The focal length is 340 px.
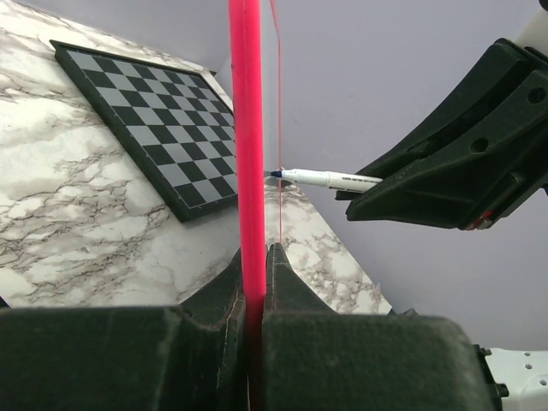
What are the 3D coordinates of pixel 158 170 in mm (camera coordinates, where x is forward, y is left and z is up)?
(423, 149, 49)

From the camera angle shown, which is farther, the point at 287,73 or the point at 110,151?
the point at 287,73

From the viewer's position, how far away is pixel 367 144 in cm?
70.2

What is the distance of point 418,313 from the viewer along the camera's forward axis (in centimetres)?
69.1

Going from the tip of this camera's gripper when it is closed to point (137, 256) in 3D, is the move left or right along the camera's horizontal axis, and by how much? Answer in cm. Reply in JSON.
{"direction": "left", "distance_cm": 13.7}

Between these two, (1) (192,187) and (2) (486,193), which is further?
(1) (192,187)

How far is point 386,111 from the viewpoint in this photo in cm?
67.5

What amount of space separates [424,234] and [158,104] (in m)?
0.544

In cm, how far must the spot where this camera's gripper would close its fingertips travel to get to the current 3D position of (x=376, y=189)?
8.5

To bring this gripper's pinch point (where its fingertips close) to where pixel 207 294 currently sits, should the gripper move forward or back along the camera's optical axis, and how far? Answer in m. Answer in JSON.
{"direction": "back", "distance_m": 0.060}

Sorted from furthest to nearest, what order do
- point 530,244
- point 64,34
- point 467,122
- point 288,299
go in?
point 530,244, point 64,34, point 467,122, point 288,299

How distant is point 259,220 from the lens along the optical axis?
71 millimetres

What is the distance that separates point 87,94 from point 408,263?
63.6cm

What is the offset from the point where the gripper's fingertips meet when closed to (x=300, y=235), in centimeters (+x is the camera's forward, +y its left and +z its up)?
(45.7, -5.1, -2.7)

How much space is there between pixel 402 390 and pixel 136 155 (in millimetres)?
448

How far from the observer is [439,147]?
0.639ft

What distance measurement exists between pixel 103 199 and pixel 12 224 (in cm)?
9.2

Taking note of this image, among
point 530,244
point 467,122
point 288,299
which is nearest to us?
point 288,299

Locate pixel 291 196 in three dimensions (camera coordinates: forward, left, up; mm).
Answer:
(685, -31, 27)

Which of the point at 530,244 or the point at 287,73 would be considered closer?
the point at 530,244

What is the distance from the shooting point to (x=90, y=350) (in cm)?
3.1

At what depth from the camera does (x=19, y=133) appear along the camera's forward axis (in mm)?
344

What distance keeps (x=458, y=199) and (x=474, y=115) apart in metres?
0.050

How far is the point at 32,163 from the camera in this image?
33.2 cm

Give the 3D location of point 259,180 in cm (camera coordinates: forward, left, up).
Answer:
(6.9, 0.3, 0.6)

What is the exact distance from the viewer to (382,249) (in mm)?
712

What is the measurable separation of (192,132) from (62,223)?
0.887 feet
